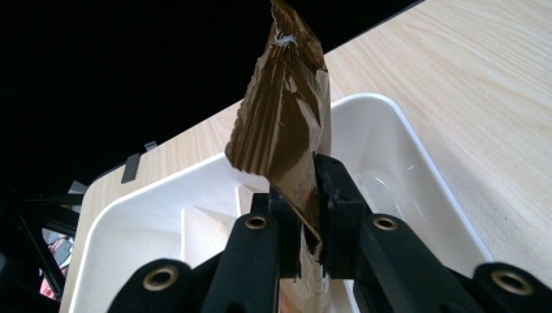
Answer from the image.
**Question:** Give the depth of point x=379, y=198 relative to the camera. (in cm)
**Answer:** Approximately 23.1 cm

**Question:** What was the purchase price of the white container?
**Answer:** The photo cannot show this.

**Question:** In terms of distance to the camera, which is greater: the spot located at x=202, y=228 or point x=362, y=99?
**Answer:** The spot located at x=202, y=228

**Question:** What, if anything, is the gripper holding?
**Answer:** The gripper is holding a shiny brown wrapper or packet between its black fingers.

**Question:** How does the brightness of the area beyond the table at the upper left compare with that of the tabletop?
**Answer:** It is much darker.

